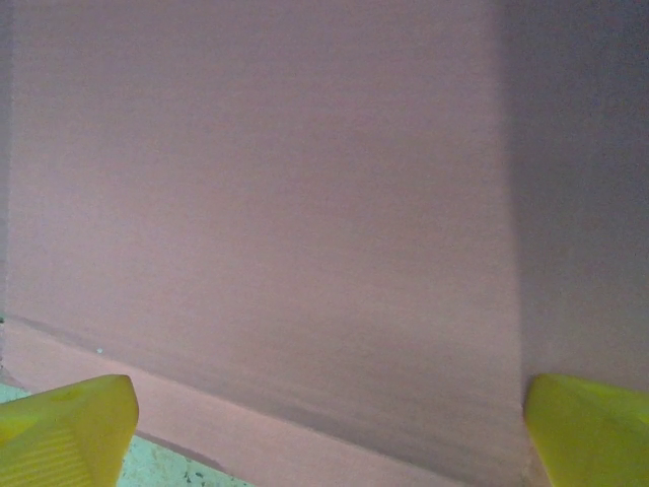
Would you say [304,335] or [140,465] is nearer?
[304,335]

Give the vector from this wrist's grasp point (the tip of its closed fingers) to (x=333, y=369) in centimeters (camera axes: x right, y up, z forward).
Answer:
(0.1, 0.0, 1.9)

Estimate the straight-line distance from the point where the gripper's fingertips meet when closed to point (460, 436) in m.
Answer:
0.036

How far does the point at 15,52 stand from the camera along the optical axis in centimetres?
15.7

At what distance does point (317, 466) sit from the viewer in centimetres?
11.6

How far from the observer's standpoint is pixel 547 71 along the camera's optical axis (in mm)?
88

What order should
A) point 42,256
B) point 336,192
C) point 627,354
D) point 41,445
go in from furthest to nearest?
1. point 42,256
2. point 336,192
3. point 627,354
4. point 41,445

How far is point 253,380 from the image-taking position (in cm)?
12.3

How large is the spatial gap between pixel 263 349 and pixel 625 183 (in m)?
0.101

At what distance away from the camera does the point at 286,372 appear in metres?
0.118

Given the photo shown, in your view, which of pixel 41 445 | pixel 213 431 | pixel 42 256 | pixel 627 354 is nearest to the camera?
pixel 41 445

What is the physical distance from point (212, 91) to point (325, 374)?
0.301ft

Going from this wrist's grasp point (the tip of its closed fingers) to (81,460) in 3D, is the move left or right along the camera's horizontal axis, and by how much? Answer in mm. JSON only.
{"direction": "left", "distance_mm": 48}

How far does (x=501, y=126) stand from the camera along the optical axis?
0.302 feet

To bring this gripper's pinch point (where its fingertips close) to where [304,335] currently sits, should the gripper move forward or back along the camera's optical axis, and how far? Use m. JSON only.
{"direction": "forward", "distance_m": 0.022}

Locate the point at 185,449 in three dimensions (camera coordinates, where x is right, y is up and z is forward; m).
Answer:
(-0.049, -0.070, 0.136)

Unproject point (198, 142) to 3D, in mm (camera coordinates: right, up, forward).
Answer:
(-40, 33, 125)

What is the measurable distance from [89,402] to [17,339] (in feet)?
0.414

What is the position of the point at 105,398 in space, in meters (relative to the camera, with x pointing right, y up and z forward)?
(-0.046, -0.031, 0.082)

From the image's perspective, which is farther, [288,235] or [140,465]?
[140,465]

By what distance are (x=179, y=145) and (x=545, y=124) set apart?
0.105m

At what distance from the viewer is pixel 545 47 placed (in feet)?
0.287

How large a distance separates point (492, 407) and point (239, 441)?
0.256 ft

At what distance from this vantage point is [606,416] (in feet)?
0.227

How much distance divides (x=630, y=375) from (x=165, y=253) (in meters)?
0.132

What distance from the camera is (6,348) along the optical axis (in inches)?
6.77

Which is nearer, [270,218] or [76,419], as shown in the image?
[76,419]
